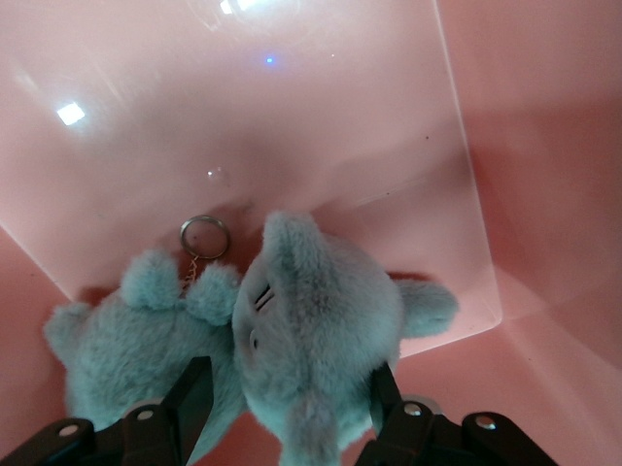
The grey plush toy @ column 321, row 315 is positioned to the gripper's right.
